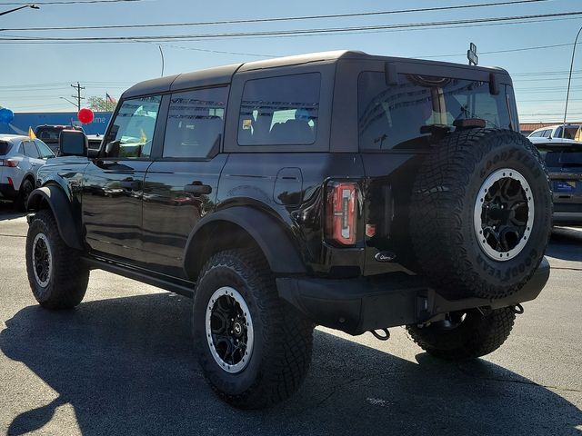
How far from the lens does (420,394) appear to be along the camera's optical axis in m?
3.68

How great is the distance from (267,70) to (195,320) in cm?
157

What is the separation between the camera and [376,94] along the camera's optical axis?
3.24 meters

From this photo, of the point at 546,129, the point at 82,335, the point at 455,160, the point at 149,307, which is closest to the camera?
the point at 455,160

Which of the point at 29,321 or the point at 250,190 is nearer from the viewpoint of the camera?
the point at 250,190

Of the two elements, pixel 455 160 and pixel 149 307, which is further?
pixel 149 307

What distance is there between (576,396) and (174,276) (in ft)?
8.82

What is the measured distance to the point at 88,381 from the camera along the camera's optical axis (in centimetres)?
377

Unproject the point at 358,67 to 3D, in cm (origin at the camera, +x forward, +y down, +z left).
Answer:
(319, -80, -36)

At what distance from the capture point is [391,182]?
307 centimetres

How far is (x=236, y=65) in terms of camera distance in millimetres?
3869

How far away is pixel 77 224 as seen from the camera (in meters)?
5.12

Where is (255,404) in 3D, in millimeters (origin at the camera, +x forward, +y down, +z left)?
(3289, 1022, 191)

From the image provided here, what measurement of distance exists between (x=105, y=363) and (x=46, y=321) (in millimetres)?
1307

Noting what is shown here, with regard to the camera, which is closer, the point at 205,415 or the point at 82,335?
the point at 205,415

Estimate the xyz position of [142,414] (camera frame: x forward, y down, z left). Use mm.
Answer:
(3293, 1078, 814)

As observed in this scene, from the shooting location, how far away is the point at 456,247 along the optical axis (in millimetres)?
2836

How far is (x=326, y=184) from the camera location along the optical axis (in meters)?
2.96

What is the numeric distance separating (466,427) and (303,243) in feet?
4.36

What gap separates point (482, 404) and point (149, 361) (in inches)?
86.3

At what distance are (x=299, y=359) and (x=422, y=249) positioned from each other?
0.89 meters

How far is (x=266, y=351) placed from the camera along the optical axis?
10.4ft

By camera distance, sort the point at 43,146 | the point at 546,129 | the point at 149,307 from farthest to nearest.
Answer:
1. the point at 546,129
2. the point at 43,146
3. the point at 149,307
